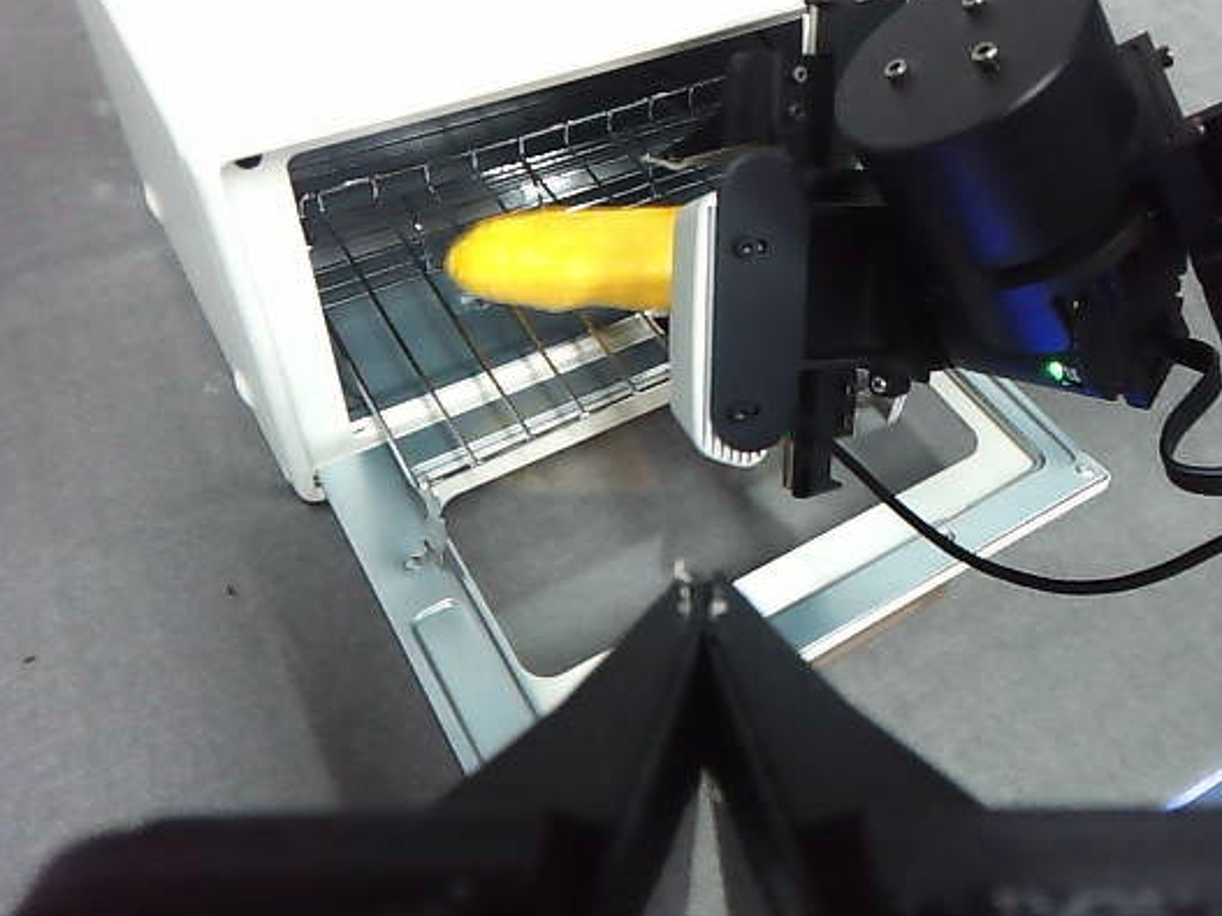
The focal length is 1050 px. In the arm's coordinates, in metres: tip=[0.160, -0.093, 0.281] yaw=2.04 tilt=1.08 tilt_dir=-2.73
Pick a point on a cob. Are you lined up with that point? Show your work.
Cob: at (564, 260)
Where the gripper would land if it went straight down: below the picture
Gap right in the picture ≈ -0.034 m
Gap up in the picture ≈ 0.207 m
Picture right, in the arm's axes = (cos(yaw), sin(yaw)) = (cos(2.04), sin(2.04)) = (-0.452, 0.892)
Picture up, in the arm's axes = (-sin(yaw), cos(yaw)) = (-0.892, -0.452)
Move = gap right * picture right + gap up * picture up = -0.034 * (-0.452, 0.892) + 0.207 * (-0.892, -0.452) = (-0.169, -0.124) m
Goal = tip + move = (0.160, -0.093) + (-0.169, -0.124) = (-0.009, -0.217) m
Length of the move = sqrt((-0.169)^2 + (-0.124)^2) = 0.210 m
Lined up (within 0.02 m)? 0.210 >= 0.02, so no
